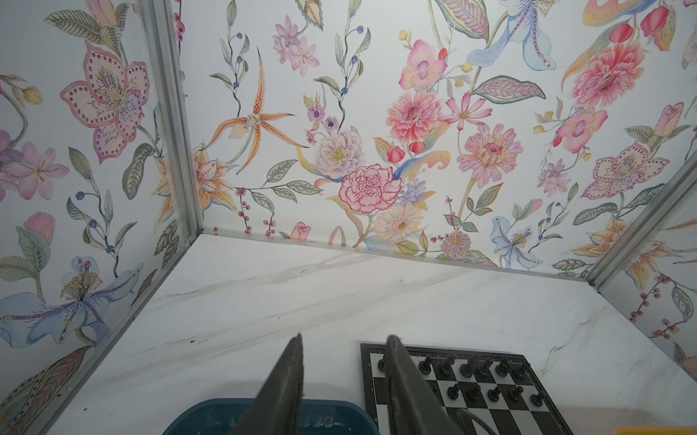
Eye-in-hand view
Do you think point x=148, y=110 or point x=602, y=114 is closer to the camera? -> Point x=148, y=110 is closer.
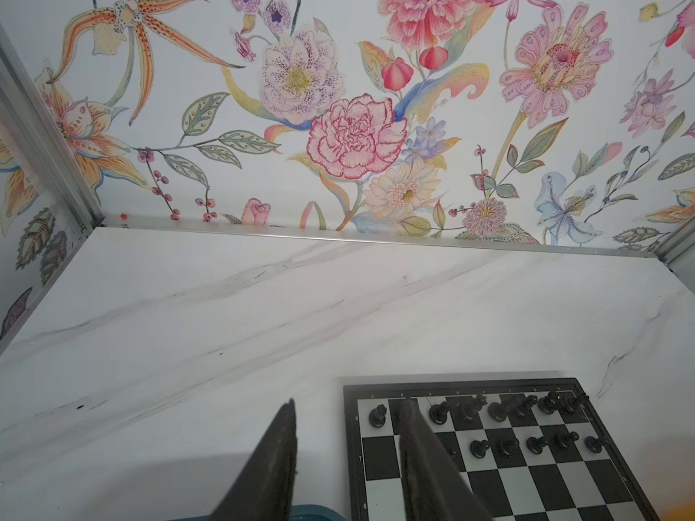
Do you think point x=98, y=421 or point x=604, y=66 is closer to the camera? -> Point x=98, y=421 is closer.
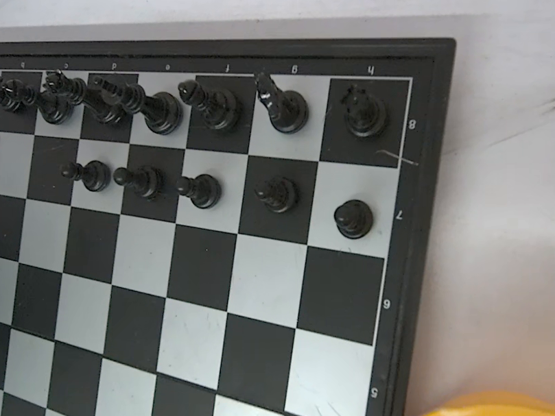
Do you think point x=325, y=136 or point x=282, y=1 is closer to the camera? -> Point x=325, y=136 is closer.
